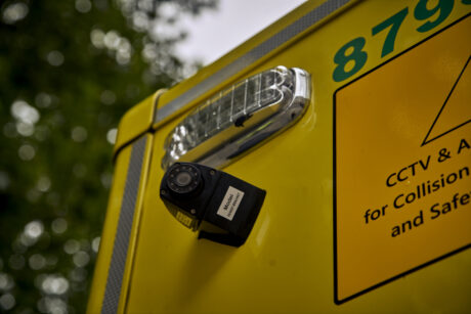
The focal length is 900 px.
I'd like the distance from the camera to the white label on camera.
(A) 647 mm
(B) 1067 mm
(B) 1067 mm
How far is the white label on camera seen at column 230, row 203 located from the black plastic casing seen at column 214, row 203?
20 mm
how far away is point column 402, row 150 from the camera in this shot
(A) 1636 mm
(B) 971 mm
(B) 971 mm
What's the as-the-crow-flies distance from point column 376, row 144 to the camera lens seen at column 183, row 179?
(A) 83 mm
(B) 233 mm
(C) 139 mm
(B) 233 mm
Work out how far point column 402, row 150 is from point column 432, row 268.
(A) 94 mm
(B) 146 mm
(B) 146 mm
